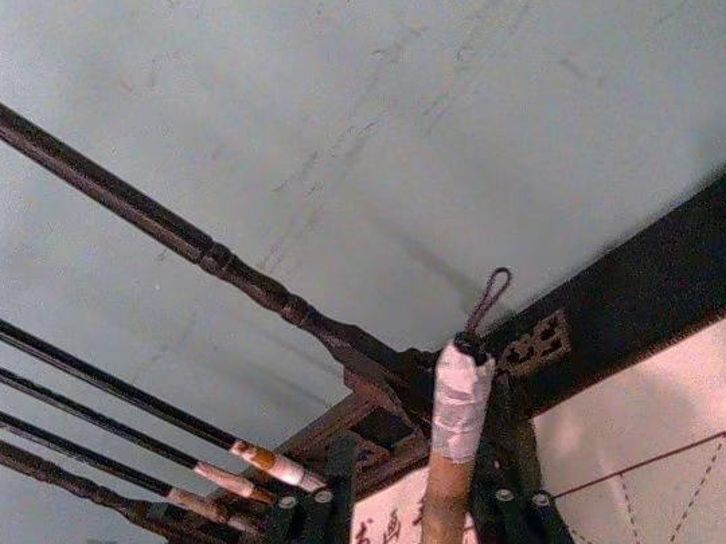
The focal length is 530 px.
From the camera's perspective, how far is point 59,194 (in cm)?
36.7

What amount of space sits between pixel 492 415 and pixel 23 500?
2.341 ft

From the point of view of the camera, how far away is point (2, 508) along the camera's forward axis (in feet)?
2.425

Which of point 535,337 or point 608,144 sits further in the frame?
point 535,337

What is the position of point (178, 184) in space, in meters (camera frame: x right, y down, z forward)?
(-0.120, -0.057, 0.351)

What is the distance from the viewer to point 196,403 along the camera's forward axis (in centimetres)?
51.7

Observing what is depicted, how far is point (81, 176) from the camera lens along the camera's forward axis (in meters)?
0.203

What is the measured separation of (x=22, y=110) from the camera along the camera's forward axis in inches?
12.90

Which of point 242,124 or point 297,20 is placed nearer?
point 297,20

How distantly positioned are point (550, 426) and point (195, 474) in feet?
1.510

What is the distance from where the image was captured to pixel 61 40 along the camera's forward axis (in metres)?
0.297

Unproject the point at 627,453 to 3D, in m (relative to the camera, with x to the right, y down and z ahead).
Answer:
(0.126, 0.087, 0.244)

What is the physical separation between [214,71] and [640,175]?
9.95 inches

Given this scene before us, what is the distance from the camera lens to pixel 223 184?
34.7cm

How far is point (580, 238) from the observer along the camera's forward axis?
1.123ft

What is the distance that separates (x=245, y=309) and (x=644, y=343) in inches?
11.20
